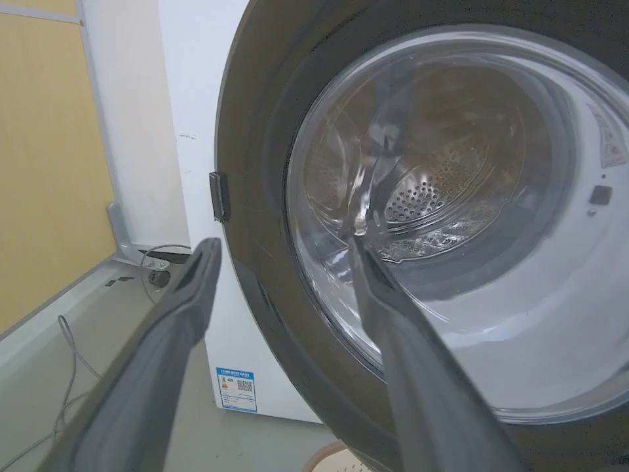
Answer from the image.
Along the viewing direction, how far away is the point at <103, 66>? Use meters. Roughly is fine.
0.84 meters
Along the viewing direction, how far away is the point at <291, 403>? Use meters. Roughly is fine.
0.57 meters
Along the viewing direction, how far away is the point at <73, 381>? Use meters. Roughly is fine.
0.68 meters
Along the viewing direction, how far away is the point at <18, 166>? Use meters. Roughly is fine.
0.68 meters
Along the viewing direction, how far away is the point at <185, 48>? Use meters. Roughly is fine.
0.33 meters
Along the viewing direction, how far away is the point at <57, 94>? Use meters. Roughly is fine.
0.75 meters
